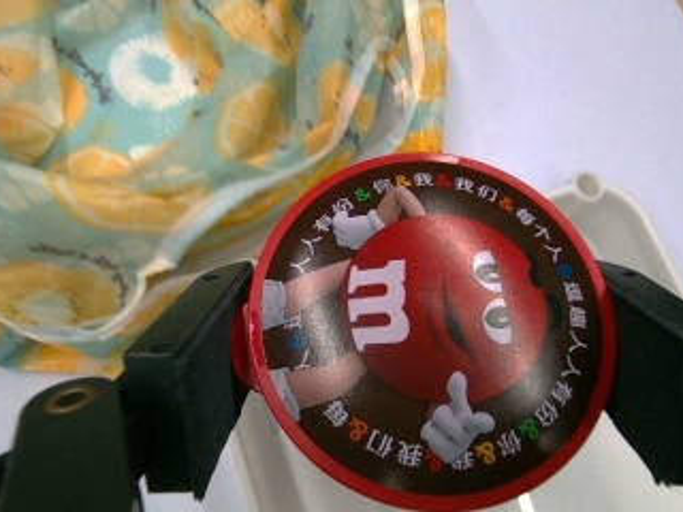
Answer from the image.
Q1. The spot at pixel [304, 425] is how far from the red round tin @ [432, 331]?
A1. They're about 2.6 centimetres apart.

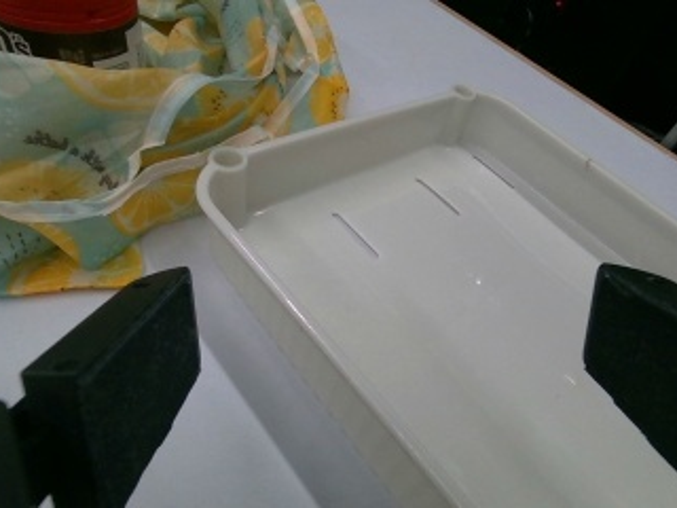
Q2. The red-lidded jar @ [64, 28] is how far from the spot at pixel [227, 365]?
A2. They're about 16.1 centimetres apart.

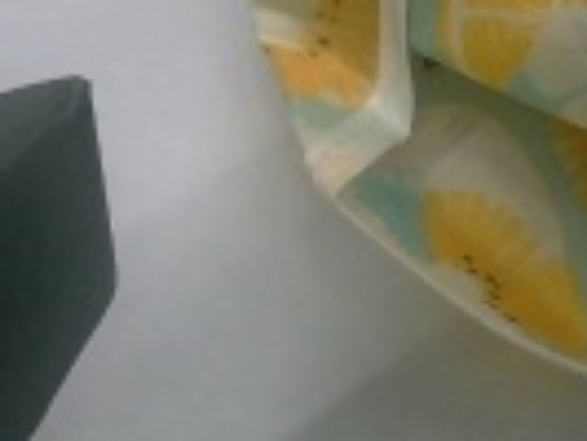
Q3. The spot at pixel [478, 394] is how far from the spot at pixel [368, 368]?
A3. They're about 1.4 centimetres apart.

